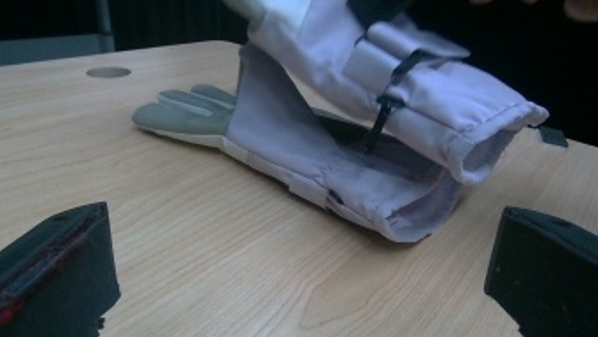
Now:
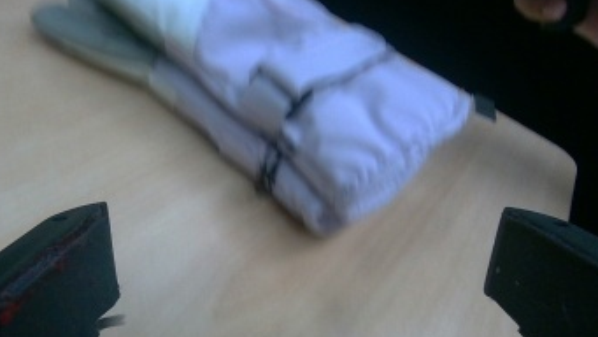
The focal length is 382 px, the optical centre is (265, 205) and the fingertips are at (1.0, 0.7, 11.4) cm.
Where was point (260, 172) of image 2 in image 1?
[328, 196]
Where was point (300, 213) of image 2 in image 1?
[372, 222]
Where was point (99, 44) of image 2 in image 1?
[182, 125]
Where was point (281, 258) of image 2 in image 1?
[361, 274]
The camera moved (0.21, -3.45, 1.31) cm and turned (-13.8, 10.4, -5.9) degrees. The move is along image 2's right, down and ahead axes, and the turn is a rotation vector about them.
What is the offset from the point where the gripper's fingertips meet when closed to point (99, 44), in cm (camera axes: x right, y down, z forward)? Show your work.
Match in image 1: (182, 125)
Lens distortion: small
Without the rotation = (182, 125) rotated by (13.8, -10.4, 5.9) degrees = (109, 0)
Disparity in y = 0 − 44 = -44 px
Pixels from centre = 0 − 205 = -205 px
Depth = (focal length × move down − pixels from centre × move ahead) / disparity = (382 × (-3.45) − (-205) × 1.31) / (-44) = (-1317.9 − (-268.55)) / (-44) = -1049.35 / (-44) = 23.8 cm
Right of the camera ≈ -10.5 cm
Down from the camera ≈ -10.2 cm
From the fingertips = (right, down, depth) − fingertips = (-10.5, -10.2, 23.8) − (1.0, 0.7, 11.4) = (-11.5, -10.9, 12.4) cm
Would the fingertips close on that exact spot? no
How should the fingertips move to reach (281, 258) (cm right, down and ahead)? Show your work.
Match in image 1: (361, 274)
Lens distortion: small
Without the rotation = (361, 274) rotated by (13.8, -10.4, 5.9) degrees = (286, 186)
Disparity in y = 186 − 258 = -72 px
Pixels from centre = 186 − 205 = -19 px
Depth = (focal length × move down − pixels from centre × move ahead) / disparity = (382 × (-3.45) − (-19) × 1.31) / (-72) = (-1317.9 − (-24.89)) / (-72) = -1293.01 / (-72) = 18.0 cm
Right of the camera = (x − centre x) × depth / focal length = (281 − 265) × 18.0 / 382 = 0.8 cm
Down from the camera = (y − centre y) × depth / focal length = (258 − 205) × 18.0 / 382 = 2.5 cm
From the fingertips = (right, down, depth) − fingertips = (0.8, 2.5, 18.0) − (1.0, 0.7, 11.4) = (-0.2, 1.8, 6.6) cm
Would the fingertips close on that exact spot? no
